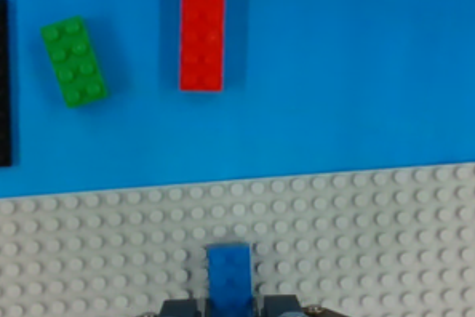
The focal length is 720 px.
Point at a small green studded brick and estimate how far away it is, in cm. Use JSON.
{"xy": [66, 37], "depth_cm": 27.0}
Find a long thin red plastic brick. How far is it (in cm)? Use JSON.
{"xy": [202, 66], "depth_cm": 27.3}
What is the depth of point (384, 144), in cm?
28.4
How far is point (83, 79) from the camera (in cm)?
27.1
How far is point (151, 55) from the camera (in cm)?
28.0
